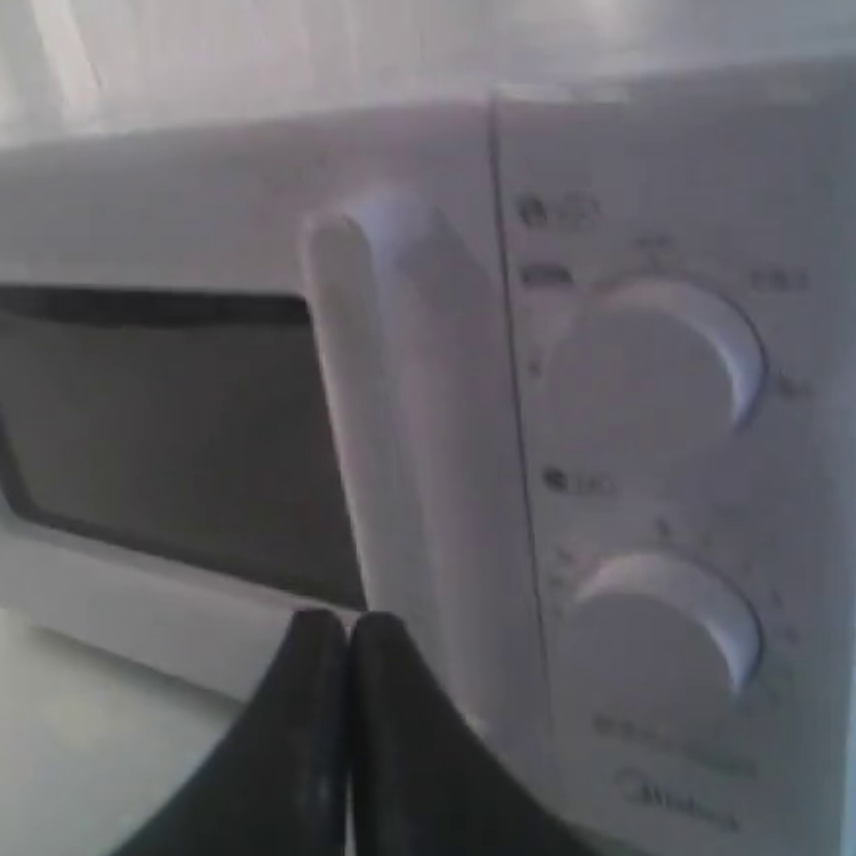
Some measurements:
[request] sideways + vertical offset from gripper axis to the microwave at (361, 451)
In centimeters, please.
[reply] Go 0.9 centimeters right and 2.6 centimeters down.
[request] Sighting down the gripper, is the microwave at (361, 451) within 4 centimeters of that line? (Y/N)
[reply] Y.
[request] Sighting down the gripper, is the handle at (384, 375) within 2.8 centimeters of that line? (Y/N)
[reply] Y.
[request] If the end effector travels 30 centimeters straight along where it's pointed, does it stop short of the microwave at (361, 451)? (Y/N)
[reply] N.
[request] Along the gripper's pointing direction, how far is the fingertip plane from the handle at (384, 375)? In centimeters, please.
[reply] 13.7 centimeters more.
